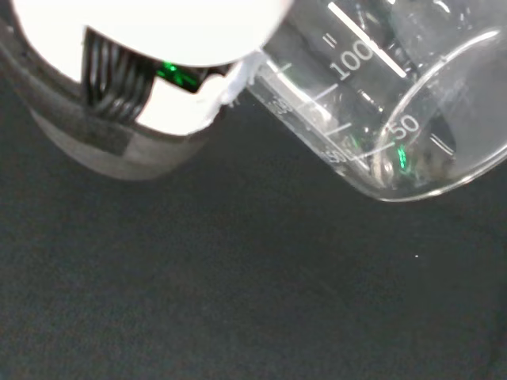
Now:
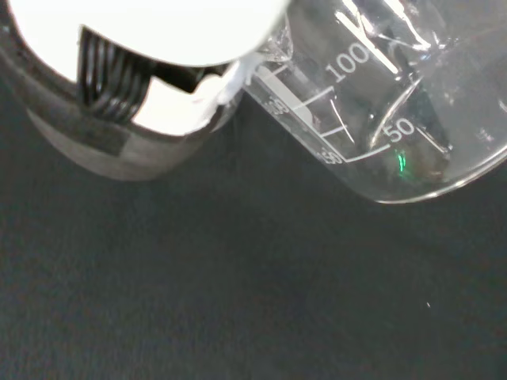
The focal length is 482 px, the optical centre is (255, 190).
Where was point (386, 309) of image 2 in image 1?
[372, 265]
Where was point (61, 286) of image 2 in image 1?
[26, 252]
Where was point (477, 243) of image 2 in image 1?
[469, 192]
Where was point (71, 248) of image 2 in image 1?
[35, 212]
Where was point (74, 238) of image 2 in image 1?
[38, 202]
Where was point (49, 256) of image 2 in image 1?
[12, 220]
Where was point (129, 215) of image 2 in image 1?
[94, 176]
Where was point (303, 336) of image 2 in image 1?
[285, 296]
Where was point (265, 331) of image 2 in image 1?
[244, 292]
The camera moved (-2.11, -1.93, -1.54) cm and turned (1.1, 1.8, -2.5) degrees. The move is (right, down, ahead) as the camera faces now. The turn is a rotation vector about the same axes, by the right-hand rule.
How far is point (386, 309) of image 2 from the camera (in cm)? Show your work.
In image 1: (372, 265)
Lens distortion: small
Without the rotation = (372, 265) rotated by (-1.1, -1.8, 2.5) degrees = (353, 279)
Shift in x = 353 - 386 = -33 px
Pixels from centre = 353 - 255 = 98 px
Depth = (focal length · move right - pixels from centre · move ahead) / shift = (482 · (-2.11) - 98 · (-1.54)) / (-33) = (-1017.02 - (-150.92)) / (-33) = -866.1 / (-33) = 26.2 cm
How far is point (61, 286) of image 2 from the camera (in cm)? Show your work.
In image 1: (26, 252)
Lens distortion: small
Without the rotation = (26, 252) rotated by (-1.1, -1.8, 2.5) degrees = (4, 252)
Shift in x = 4 - 61 = -57 px
Pixels from centre = 4 - 255 = -251 px
Depth = (focal length · move right - pixels from centre · move ahead) / shift = (482 · (-2.11) - (-251) · (-1.54)) / (-57) = (-1017.02 - 386.54) / (-57) = -1403.56 / (-57) = 24.6 cm
